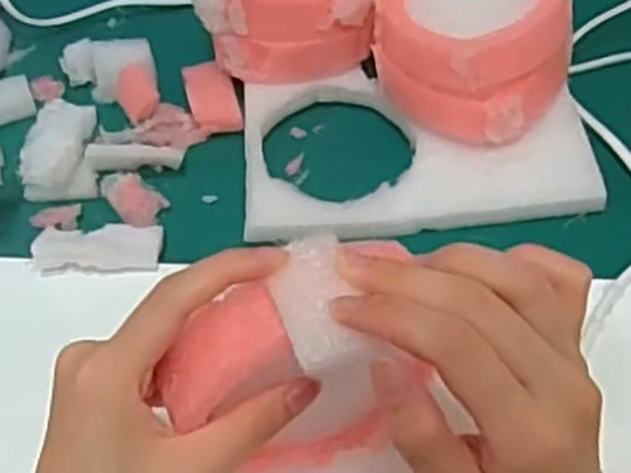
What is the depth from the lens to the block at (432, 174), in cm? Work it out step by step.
Edges: (244, 161), (593, 149)
Real size across the view ≈ 18.4 cm
Size in pixels = √((593 − 244)² + (161 − 149)²) = 349 px
Focal length ≈ 890 px
Depth = focal length × real size ÷ size in pixels = 890 × 18.4 ÷ 349 = 46.9 cm
